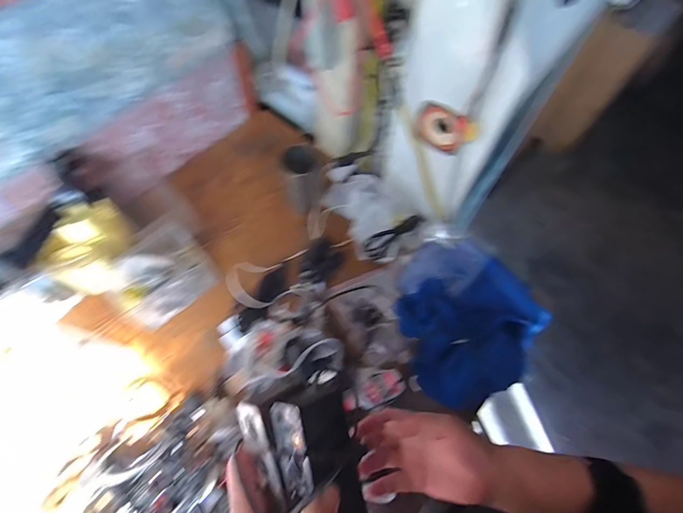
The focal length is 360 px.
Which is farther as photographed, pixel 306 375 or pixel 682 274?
pixel 682 274

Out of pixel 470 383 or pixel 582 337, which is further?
pixel 582 337

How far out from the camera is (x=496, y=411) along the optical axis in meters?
1.202

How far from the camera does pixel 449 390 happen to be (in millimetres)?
531

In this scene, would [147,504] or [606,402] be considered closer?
[147,504]

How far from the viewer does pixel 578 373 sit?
1.243 meters

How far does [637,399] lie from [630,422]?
0.085m

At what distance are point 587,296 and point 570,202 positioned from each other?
0.424 meters

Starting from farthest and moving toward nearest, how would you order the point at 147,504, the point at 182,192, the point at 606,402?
1. the point at 606,402
2. the point at 182,192
3. the point at 147,504

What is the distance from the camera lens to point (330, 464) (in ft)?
0.846

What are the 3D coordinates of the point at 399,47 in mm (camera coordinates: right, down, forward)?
(78, -282, 490)

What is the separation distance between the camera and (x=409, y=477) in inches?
14.31

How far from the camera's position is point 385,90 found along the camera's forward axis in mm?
565

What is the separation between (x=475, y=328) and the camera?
528 mm

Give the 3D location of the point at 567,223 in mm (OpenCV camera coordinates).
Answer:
(895, -131, 1434)

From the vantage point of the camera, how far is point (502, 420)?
3.918ft

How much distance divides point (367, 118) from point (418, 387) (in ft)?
1.477

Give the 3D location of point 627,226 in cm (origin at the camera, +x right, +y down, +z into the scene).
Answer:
(108.1, -11.5, 137.3)

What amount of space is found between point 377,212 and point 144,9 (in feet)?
1.506

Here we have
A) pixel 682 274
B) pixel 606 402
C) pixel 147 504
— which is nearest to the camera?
pixel 147 504

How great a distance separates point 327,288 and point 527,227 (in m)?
1.208

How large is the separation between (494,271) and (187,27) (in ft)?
2.073

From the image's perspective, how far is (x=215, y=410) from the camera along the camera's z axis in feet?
1.740
